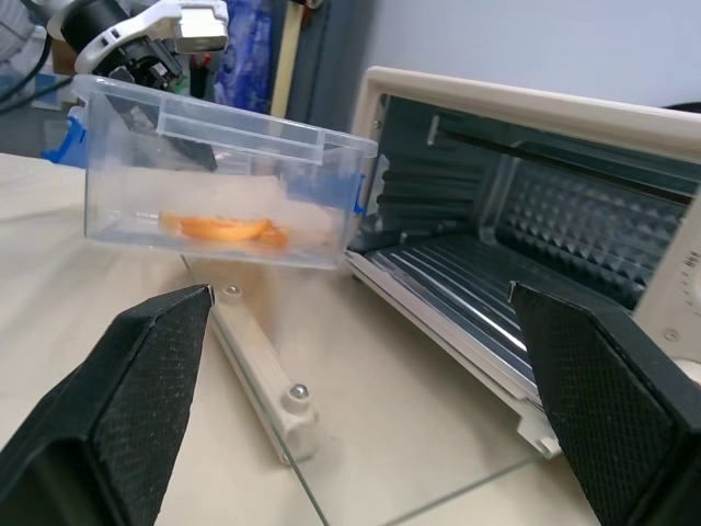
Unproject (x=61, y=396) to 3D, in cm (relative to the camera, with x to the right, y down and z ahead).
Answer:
(-3.9, 1.8, 5.9)

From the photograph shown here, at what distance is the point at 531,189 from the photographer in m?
0.468

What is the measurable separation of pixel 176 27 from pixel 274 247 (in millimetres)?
190

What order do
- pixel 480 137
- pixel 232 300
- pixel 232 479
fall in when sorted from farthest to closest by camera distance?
pixel 480 137 → pixel 232 300 → pixel 232 479

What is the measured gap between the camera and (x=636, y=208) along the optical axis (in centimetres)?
38.1

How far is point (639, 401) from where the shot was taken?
6.1 centimetres

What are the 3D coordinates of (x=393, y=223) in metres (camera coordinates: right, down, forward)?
(0.048, -0.039, 0.428)

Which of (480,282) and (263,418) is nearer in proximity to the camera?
(263,418)

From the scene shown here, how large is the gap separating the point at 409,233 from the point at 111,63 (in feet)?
0.973

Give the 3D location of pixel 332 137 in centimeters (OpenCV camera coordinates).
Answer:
(-0.8, -8.1, 28.2)

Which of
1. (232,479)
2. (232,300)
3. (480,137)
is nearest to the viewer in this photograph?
(232,479)

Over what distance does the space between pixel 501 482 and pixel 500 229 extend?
326mm

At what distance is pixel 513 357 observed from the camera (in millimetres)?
279

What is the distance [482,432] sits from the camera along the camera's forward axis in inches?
10.26

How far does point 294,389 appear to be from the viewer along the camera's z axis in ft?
0.737

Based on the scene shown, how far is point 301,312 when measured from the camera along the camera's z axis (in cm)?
35.7

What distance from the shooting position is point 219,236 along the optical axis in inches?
11.38

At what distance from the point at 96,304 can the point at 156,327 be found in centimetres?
28.6

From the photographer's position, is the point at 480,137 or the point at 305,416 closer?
the point at 305,416

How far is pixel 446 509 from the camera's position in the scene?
208mm

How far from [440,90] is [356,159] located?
76mm

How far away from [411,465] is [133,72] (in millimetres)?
335

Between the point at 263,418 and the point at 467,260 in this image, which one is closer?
the point at 263,418
